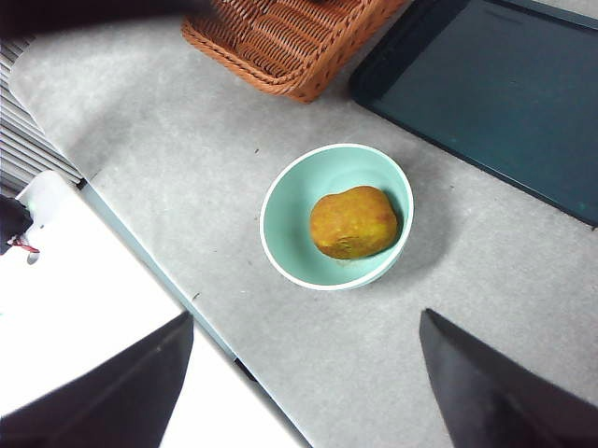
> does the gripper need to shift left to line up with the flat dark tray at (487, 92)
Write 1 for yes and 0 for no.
0
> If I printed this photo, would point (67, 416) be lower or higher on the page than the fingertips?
Lower.
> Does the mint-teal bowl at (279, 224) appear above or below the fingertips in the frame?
Above.
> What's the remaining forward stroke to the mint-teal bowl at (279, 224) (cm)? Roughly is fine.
~22 centimeters.
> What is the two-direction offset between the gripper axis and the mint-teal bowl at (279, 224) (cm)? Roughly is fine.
Left: 2 centimeters and down: 5 centimeters.
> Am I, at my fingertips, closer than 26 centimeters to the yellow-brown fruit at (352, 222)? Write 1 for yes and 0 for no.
1
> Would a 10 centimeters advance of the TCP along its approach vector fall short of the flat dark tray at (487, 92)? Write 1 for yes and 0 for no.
1
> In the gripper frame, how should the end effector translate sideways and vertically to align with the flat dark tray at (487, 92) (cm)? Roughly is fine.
Right: 16 centimeters and up: 4 centimeters.
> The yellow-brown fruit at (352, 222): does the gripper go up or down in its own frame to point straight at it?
Down.
